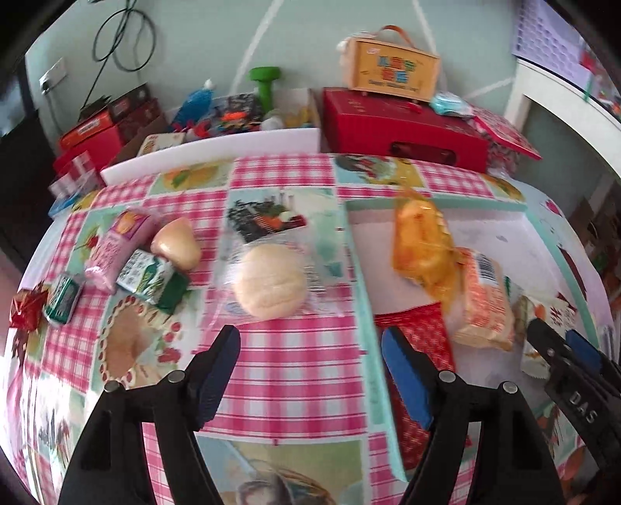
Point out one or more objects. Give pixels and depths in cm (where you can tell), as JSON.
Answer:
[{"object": "checked tablecloth", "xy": [294, 372], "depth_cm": 16.1}, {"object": "pink packet", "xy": [116, 249], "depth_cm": 18.5}, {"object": "tan bun", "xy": [176, 243], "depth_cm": 19.0}, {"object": "pale orange-printed packet", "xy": [484, 299], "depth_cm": 14.3}, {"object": "small dark green packet", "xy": [64, 299]}, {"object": "green-and-white packet", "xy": [153, 282], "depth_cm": 17.1}]

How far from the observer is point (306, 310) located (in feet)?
0.621

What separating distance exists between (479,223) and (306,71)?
52.7cm

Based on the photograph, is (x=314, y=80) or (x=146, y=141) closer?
(x=146, y=141)

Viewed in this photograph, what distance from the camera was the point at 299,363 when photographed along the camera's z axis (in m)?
0.165

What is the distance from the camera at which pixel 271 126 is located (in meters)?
0.359

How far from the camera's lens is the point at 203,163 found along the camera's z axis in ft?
0.972

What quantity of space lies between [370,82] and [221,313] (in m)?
0.535

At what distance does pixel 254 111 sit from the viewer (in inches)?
18.26

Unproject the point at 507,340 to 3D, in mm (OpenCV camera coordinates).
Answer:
(153, 57, 131)

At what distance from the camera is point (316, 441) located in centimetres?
13.1

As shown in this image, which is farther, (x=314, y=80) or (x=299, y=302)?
(x=314, y=80)

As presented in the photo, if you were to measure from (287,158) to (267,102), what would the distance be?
1.045 ft

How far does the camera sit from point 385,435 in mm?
131

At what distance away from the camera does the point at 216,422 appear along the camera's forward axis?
13.5cm

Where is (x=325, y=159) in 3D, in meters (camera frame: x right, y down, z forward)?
(0.021, -0.143, 0.295)

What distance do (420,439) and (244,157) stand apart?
371 mm
